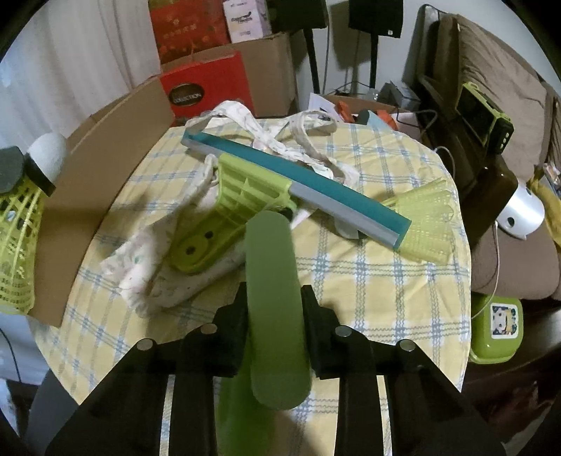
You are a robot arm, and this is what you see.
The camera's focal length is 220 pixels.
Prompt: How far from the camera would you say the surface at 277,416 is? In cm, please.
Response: about 9.5 cm

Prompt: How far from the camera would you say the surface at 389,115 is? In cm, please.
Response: about 50.4 cm

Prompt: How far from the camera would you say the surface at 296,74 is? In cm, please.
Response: about 75.6 cm

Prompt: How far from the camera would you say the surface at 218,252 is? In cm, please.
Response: about 15.4 cm

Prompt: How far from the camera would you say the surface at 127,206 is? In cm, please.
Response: about 21.4 cm

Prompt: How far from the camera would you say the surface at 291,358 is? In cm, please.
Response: about 7.3 cm

